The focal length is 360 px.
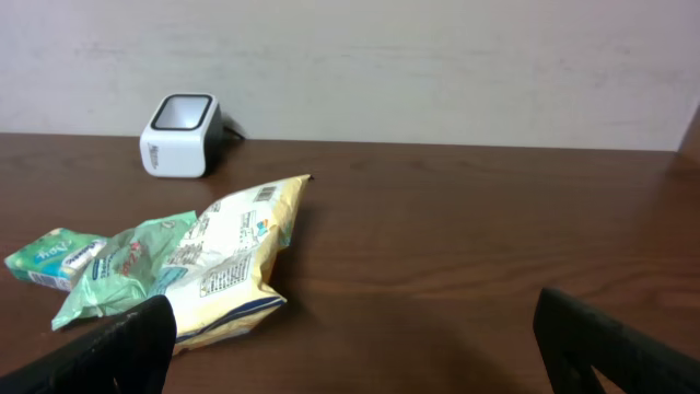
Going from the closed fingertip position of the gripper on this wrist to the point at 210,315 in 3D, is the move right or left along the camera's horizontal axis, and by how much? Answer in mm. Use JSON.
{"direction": "left", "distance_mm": 88}

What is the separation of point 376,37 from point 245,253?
396 millimetres

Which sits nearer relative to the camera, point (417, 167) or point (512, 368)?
point (512, 368)

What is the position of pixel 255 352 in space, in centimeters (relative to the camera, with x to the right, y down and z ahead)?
(-6.9, 11.9, 26.7)

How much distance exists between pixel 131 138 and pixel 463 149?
1.876ft

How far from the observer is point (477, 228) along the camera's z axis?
15.95 inches

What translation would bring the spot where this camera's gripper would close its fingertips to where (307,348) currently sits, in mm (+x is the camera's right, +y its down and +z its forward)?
(-30, 82, 176)

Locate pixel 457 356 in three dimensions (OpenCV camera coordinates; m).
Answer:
(0.084, 0.121, 0.266)

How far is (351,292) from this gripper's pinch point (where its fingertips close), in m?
0.23

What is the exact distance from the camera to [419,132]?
60.1 centimetres

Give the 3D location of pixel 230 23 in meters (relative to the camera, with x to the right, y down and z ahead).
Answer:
(-0.174, -0.256, 0.526)

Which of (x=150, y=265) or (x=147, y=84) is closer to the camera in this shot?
(x=150, y=265)

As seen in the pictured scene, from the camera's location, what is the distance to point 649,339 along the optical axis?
0.07 meters

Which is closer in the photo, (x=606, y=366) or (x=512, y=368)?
(x=606, y=366)

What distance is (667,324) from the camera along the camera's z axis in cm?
29.2

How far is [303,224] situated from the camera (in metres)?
0.41

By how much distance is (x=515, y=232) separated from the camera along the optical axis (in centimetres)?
39.8

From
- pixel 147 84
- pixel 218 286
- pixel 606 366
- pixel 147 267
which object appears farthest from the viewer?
pixel 147 84

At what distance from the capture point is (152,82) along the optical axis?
575mm

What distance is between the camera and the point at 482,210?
43.4 centimetres

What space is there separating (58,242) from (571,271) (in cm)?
49.1

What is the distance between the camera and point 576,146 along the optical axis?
60.2cm

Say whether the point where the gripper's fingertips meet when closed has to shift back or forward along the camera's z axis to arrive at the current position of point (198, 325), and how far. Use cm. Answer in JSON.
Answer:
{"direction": "forward", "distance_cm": 13.3}

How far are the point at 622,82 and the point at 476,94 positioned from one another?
0.22 metres

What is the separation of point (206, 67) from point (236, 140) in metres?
0.12

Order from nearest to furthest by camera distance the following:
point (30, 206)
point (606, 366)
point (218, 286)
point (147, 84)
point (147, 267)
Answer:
point (606, 366), point (218, 286), point (147, 267), point (30, 206), point (147, 84)

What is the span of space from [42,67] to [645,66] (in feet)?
3.11
